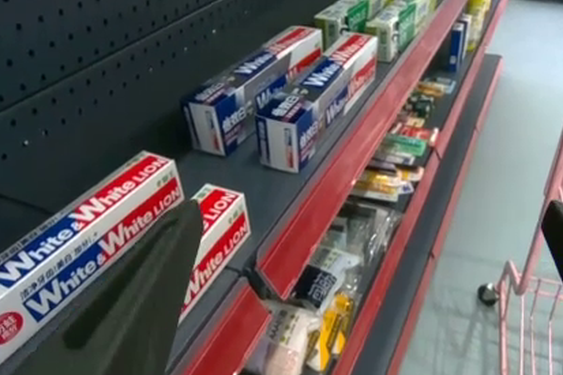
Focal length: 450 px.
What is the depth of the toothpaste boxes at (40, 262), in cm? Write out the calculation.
Physical size ≈ 5.3 cm
Edge pixels: (21, 239), (70, 299)
Size in the image = √((70 − 21)² + (299 − 239)²) = 77 px
Depth = focal length × physical size / size in the image = 450 × 5.3 / 77 = 31.0 cm
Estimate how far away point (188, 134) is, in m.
0.502
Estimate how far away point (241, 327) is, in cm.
33.8
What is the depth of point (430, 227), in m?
1.497
